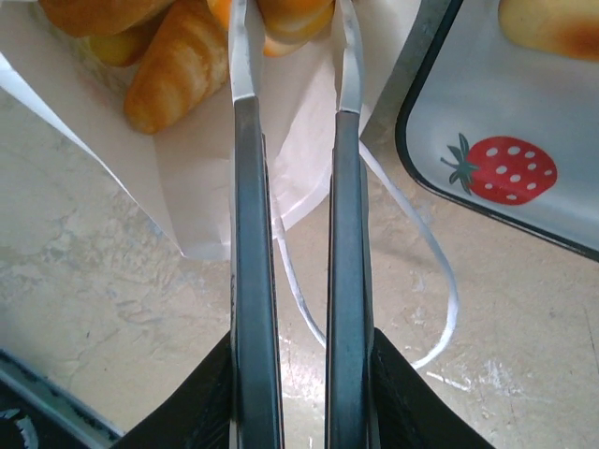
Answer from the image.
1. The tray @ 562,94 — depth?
21.9cm
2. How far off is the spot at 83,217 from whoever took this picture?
35.3cm
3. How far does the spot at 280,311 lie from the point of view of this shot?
27.4cm
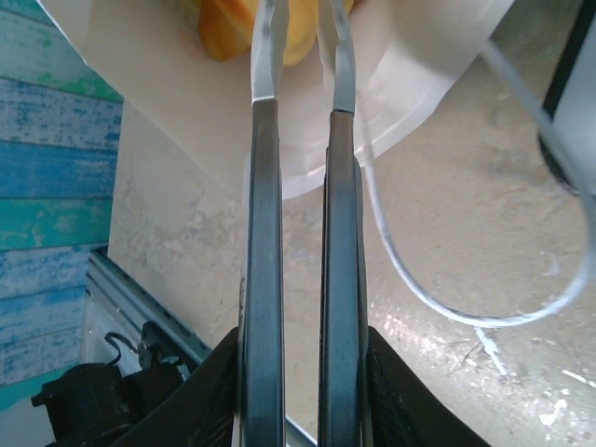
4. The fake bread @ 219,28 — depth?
23.0cm
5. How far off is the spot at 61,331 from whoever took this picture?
63.4cm
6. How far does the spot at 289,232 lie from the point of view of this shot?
32.6cm
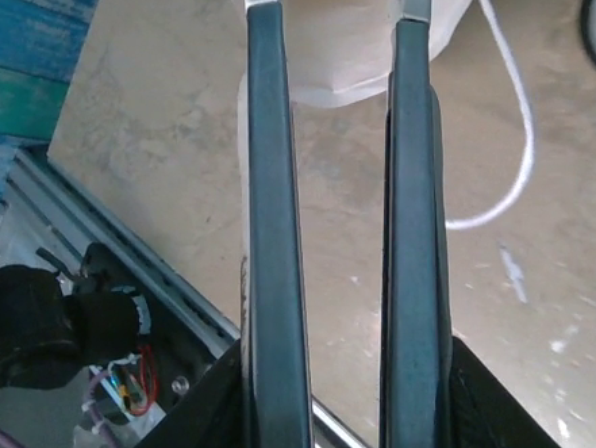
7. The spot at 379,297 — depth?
36.1cm
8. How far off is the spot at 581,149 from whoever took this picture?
28.2cm
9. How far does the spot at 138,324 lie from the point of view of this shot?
48.7cm
